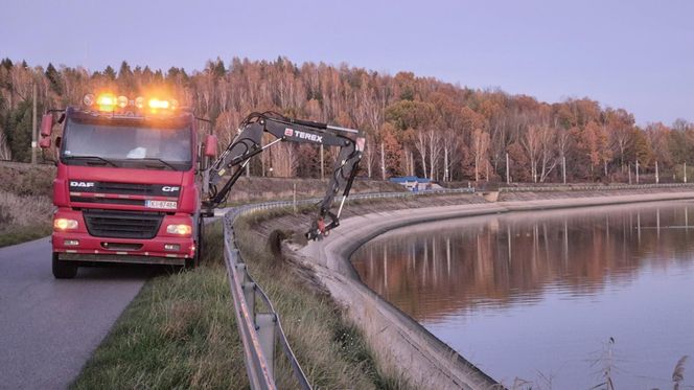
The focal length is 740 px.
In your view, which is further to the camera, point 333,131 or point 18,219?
point 18,219

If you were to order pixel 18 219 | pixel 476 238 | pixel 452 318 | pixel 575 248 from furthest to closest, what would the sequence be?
1. pixel 476 238
2. pixel 575 248
3. pixel 18 219
4. pixel 452 318

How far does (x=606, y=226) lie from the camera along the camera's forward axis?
59094 millimetres

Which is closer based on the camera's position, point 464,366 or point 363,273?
point 464,366

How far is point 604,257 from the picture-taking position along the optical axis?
116ft

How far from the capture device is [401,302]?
22.7 m

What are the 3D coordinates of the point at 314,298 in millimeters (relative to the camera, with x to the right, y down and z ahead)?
(-650, 2043, 14672)

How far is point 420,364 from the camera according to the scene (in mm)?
12594

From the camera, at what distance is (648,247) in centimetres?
3997

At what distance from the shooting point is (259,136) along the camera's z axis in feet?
64.0

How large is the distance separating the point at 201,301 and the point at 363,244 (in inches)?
1409

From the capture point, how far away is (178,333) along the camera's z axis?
7.64 metres

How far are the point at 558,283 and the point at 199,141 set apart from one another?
16672mm

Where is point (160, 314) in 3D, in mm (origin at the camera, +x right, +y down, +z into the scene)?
(-2167, 1384, 8633)

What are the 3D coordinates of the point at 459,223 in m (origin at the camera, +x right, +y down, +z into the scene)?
(10.04, 2.52, 66.38)

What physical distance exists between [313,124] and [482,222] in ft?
163

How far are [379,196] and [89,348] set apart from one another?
6135 centimetres

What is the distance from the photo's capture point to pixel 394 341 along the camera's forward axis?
13258mm

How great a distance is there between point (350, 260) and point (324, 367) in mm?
28076

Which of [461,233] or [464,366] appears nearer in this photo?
[464,366]

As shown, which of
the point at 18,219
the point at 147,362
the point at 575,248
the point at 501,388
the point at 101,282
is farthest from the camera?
the point at 575,248

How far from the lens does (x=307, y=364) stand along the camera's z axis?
7.47m

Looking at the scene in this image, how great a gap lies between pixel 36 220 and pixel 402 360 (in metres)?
21.4
